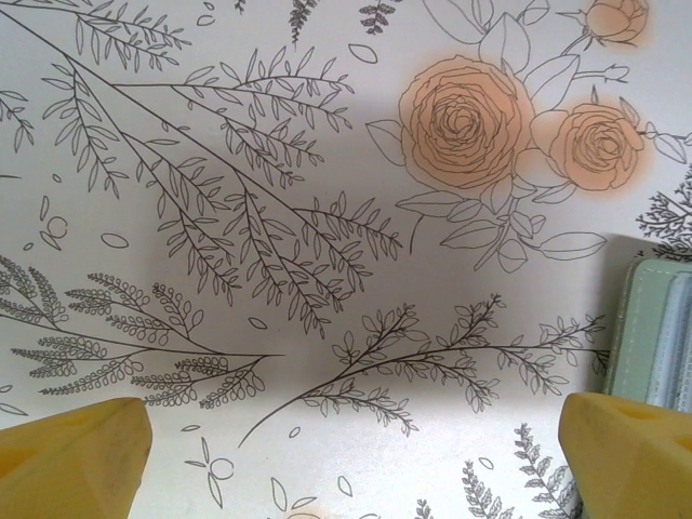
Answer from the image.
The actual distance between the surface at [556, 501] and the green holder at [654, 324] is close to 6.1 centimeters.
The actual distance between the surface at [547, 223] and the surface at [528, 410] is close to 5.7 centimeters.
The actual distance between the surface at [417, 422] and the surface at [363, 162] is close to 7.8 centimeters.
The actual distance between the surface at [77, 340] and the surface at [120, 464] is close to 5.3 centimeters.
